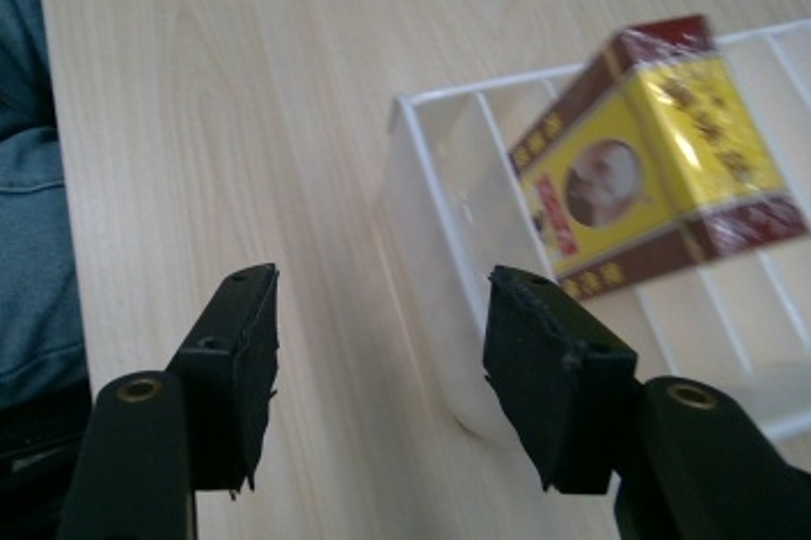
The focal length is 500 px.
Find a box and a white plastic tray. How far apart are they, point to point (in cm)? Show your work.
Box: at (656, 193), depth: about 11.5 cm
White plastic tray: at (718, 323), depth: about 23.6 cm
Gap across the image: about 11.8 cm
Depth gap = 23.6 - 11.5 = 12.1 cm
Distance = sqrt(gap across the image^2 + depth gap^2) = sqrt(11.8^2 + 12.1^2) = 16.9 cm
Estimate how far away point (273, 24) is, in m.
0.262
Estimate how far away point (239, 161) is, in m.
0.239
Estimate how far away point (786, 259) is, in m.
0.241
